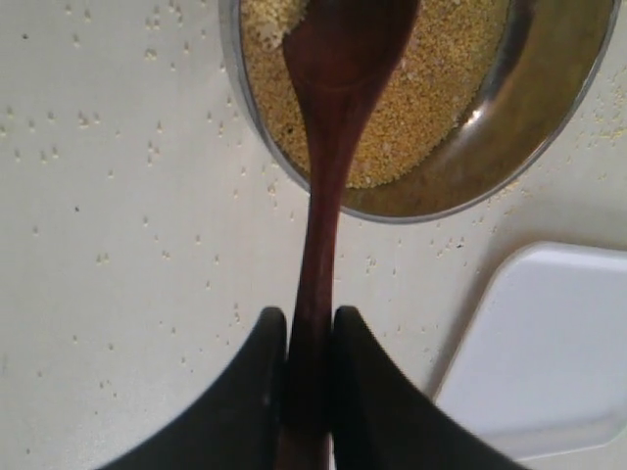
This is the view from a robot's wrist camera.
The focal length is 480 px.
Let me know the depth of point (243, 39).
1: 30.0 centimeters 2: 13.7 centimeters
2

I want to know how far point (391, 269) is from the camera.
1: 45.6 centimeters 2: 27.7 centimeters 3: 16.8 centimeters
2

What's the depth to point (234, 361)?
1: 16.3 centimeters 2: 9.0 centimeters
2

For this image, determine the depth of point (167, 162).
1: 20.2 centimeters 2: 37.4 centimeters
1

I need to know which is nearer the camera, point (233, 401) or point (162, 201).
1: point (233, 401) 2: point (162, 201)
1

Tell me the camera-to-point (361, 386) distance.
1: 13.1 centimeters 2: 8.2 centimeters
2

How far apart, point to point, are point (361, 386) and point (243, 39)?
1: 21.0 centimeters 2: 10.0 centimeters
2

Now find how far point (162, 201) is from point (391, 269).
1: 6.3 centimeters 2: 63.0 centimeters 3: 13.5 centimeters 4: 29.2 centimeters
3

